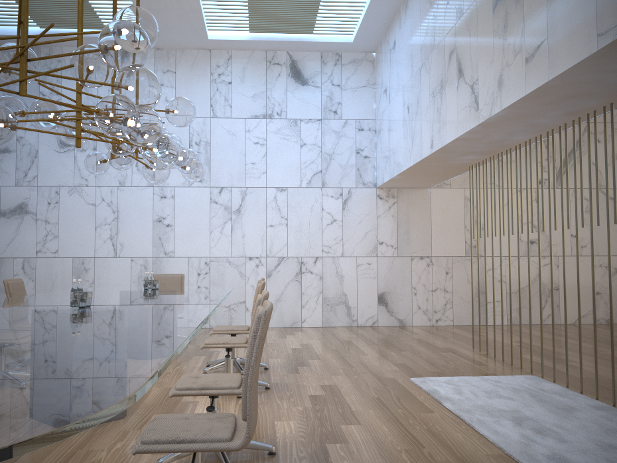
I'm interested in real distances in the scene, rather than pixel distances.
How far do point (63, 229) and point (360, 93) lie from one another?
583 cm

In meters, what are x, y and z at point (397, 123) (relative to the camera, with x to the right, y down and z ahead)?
(1.37, -1.66, 9.08)

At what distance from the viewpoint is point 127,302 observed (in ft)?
16.2

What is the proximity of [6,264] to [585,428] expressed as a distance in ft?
30.7

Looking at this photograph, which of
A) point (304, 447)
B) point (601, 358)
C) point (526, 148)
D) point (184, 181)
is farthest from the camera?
point (184, 181)

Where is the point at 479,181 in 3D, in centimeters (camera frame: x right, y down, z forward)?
(222, -65, 765)

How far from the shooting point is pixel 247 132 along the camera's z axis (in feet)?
34.7

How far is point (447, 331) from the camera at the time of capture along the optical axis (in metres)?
9.75

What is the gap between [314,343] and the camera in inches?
330

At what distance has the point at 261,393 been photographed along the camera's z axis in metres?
5.28

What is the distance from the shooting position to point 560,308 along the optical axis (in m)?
10.9

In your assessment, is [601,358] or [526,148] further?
[601,358]

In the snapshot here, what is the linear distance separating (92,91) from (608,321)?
33.6 ft

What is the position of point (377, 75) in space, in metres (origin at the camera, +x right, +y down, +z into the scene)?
(1.24, -2.81, 10.65)

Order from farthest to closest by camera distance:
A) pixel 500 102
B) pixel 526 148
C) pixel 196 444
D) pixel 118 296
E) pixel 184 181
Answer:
pixel 184 181
pixel 526 148
pixel 118 296
pixel 500 102
pixel 196 444

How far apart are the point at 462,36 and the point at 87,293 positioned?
14.8ft

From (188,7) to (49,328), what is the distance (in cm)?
694

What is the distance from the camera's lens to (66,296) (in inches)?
233

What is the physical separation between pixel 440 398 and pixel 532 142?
3.24 m

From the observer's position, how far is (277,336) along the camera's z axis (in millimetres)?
9194

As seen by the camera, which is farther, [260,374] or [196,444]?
[260,374]

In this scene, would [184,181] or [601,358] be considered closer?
[601,358]

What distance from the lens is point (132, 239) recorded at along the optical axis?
10301 mm
